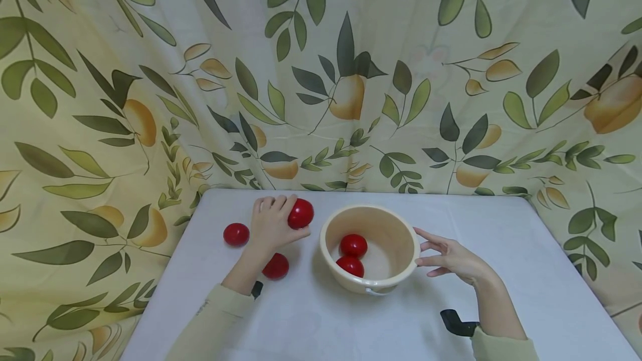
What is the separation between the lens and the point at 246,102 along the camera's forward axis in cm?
52.5

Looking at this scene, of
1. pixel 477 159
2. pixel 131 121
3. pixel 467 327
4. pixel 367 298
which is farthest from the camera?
pixel 477 159

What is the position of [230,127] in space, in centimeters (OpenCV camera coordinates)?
(-20.6, -15.1, 61.6)

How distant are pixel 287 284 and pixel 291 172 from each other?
32.5 cm

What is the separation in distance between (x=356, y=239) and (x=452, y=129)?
359 millimetres

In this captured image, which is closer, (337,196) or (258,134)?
(258,134)

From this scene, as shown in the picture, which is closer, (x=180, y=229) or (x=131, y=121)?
(x=131, y=121)

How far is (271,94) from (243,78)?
63 millimetres

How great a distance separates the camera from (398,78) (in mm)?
464

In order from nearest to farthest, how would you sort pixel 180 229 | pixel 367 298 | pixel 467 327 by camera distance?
pixel 467 327, pixel 367 298, pixel 180 229

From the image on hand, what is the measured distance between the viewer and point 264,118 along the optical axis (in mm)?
548

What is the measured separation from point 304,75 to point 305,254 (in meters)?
0.454

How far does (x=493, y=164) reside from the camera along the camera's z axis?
2.013 ft

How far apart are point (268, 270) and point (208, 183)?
393mm

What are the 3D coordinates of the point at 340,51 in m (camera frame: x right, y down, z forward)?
(0.053, -0.259, 0.436)

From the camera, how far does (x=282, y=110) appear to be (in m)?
0.531

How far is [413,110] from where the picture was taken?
52.0 centimetres

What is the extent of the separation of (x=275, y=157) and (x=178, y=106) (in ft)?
0.865

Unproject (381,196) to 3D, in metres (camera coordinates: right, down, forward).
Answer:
(0.217, 0.054, 0.742)

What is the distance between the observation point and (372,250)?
0.589 meters

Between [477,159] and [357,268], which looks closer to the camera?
[357,268]

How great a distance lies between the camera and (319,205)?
69.8 centimetres

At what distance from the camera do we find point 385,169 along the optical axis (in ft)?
2.217
